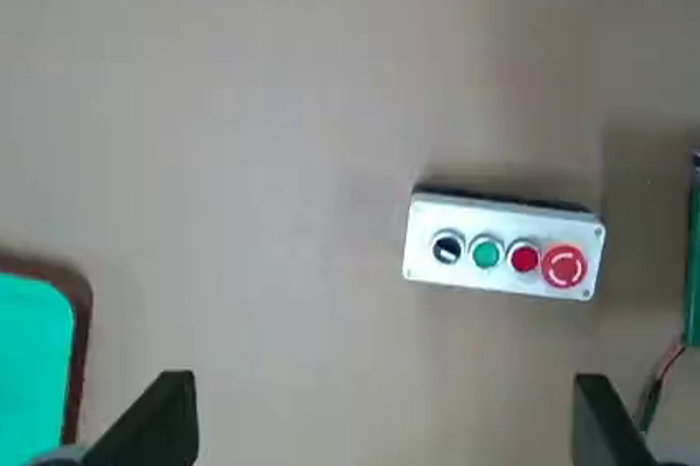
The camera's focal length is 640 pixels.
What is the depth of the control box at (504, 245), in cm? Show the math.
Actual size: about 16.9 cm
Edge pixels: (406, 233), (599, 257)
Size in pixels = sqrt((599 - 406)^2 + (257 - 233)^2) = 194 px
Depth = focal length * actual size / size in pixels = 640 * 16.9 / 194 = 55.8 cm
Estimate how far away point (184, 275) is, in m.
0.630
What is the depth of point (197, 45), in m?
0.584
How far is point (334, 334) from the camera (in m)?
0.644
